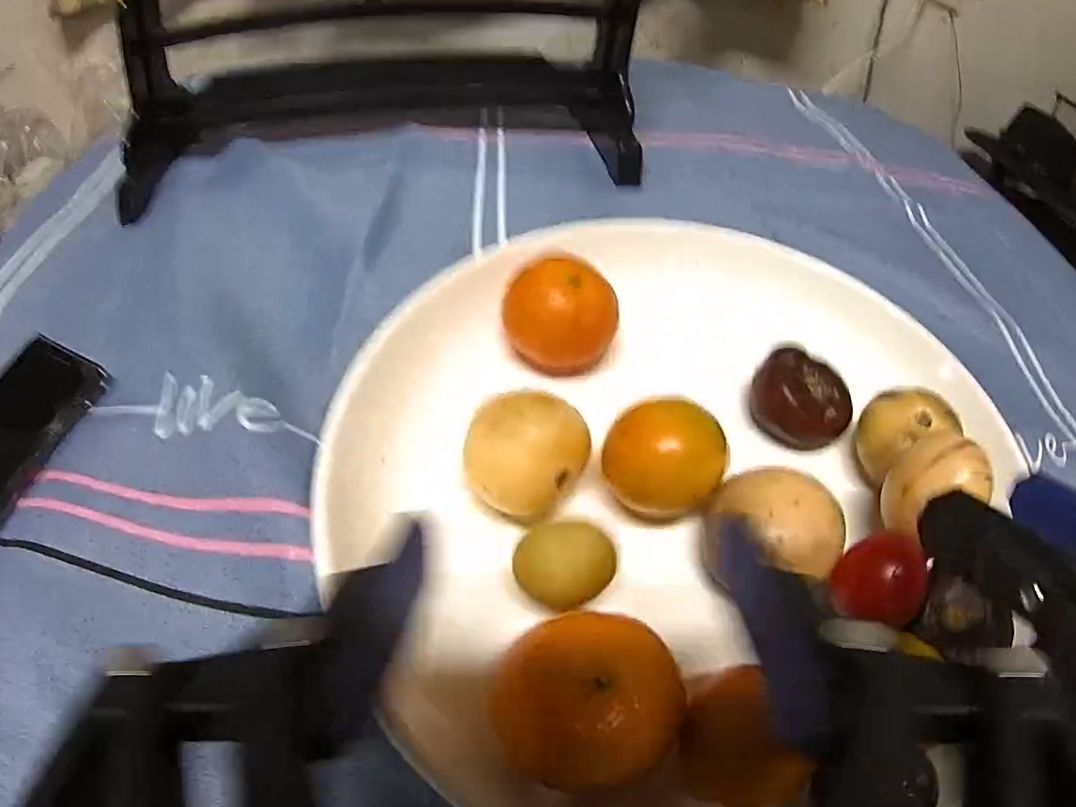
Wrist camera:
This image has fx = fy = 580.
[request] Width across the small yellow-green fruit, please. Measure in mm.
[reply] 26 millimetres
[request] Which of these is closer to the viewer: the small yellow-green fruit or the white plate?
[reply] the small yellow-green fruit
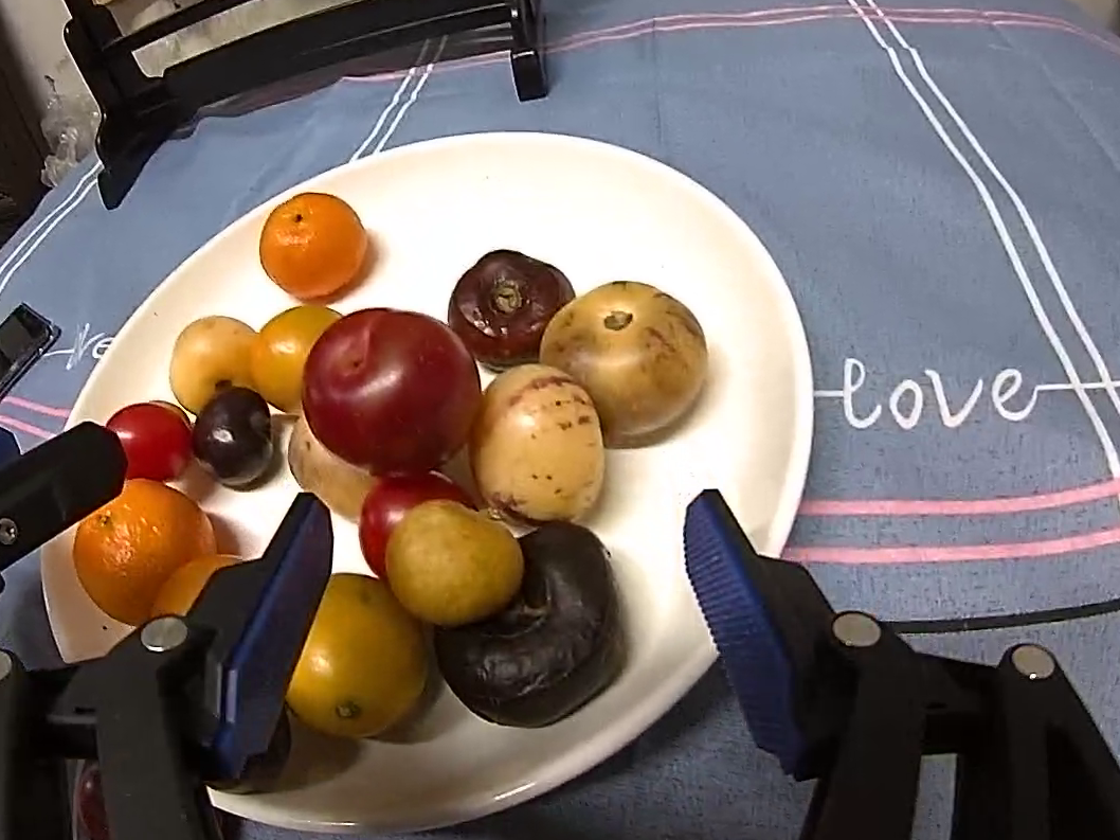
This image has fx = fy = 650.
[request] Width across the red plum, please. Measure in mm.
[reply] 40 millimetres
